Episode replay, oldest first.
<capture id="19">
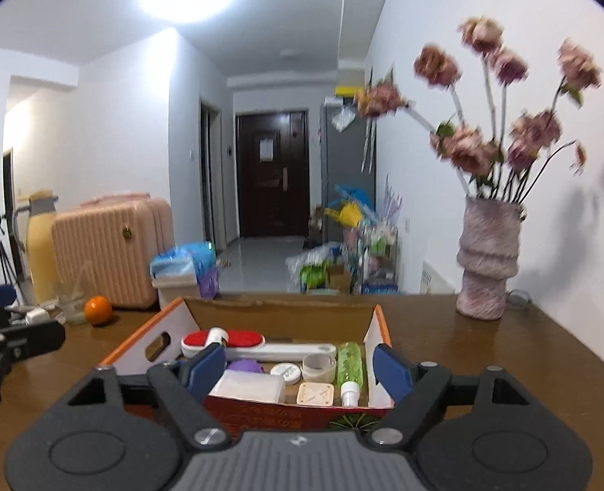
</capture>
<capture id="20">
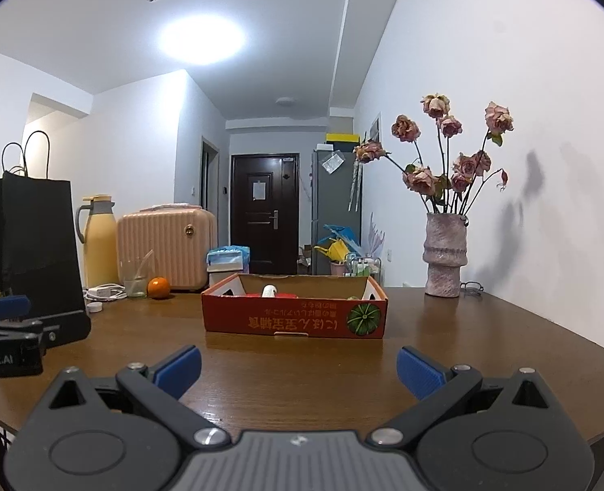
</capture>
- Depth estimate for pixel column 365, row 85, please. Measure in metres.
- Maybe 2.965 m.
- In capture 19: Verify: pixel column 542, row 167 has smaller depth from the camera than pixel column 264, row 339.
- No.
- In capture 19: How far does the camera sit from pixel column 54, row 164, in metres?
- I'd say 2.640 m.
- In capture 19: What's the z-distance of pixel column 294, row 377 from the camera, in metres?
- The camera is 0.369 m from pixel column 294, row 377.
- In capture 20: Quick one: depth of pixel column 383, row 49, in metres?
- Roughly 2.109 m.
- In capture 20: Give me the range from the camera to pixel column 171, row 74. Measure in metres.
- Close to 2.872 m.
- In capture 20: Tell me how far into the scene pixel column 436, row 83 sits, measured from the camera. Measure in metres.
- Somewhere near 1.223 m.
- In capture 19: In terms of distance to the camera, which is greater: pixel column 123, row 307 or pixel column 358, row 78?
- That's pixel column 358, row 78.
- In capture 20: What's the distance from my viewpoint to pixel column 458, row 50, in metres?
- That's 0.939 m.
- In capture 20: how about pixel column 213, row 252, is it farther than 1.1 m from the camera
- No.
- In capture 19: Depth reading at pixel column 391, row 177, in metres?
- Roughly 2.324 m from the viewpoint.
